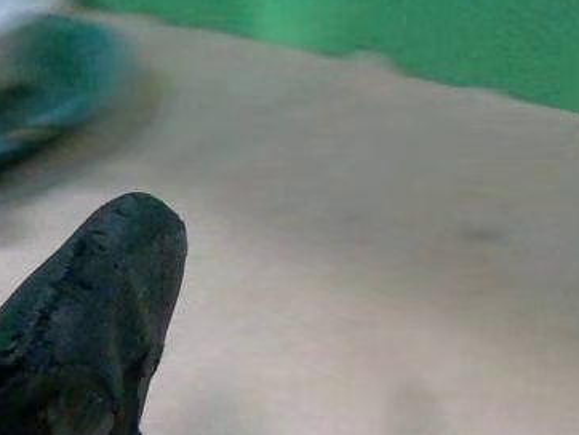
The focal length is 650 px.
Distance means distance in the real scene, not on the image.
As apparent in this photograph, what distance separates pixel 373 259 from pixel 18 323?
216mm

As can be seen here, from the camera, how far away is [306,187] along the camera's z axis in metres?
0.326

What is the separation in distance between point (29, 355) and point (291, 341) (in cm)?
17.7

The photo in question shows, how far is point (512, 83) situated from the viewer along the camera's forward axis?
0.387 metres

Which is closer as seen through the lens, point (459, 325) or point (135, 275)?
point (135, 275)

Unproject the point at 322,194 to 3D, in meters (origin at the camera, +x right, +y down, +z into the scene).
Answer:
(0.017, -0.012, 0.321)

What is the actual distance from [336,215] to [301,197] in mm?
23

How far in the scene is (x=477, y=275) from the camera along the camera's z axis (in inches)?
10.30

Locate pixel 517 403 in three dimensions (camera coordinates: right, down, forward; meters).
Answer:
(0.074, 0.061, 0.208)

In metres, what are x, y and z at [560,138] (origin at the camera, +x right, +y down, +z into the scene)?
(0.155, -0.045, 0.354)

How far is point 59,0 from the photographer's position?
53.1cm

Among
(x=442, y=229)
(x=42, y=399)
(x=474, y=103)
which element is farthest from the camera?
(x=474, y=103)

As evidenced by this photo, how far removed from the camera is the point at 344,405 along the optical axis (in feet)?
0.700

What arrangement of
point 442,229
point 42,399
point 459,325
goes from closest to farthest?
point 42,399 < point 459,325 < point 442,229

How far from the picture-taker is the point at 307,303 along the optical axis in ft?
0.837

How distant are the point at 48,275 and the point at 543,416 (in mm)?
175

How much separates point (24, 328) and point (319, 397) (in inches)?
6.33

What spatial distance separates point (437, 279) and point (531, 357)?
5.2 centimetres

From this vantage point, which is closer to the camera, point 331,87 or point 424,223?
point 424,223

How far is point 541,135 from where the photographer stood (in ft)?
1.172

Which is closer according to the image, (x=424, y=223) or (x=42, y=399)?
(x=42, y=399)

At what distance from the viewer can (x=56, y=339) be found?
6.9cm

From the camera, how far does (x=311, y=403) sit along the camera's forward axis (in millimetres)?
215
